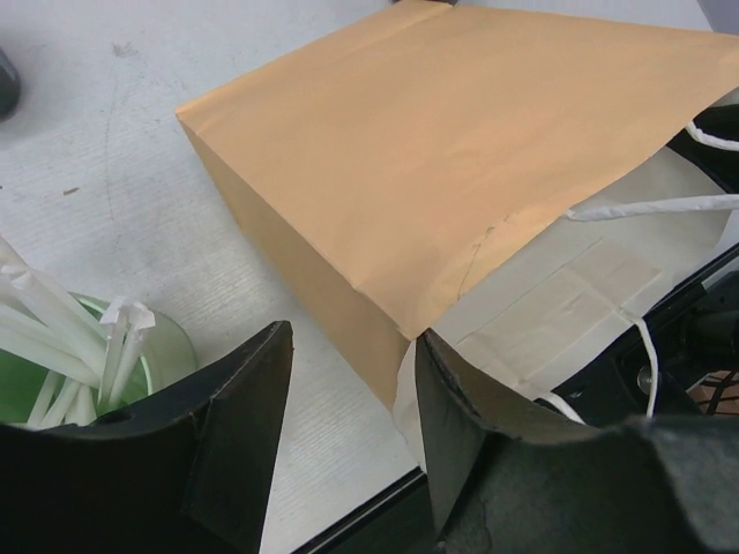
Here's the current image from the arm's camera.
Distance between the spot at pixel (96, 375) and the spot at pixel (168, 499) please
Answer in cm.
25.0 cm

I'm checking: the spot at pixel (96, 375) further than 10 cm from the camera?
yes

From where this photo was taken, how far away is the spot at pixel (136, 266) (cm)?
36.8 cm

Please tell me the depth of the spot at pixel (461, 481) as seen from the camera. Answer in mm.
74 mm

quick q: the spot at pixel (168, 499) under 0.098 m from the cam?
yes

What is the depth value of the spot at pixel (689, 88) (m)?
0.183 m

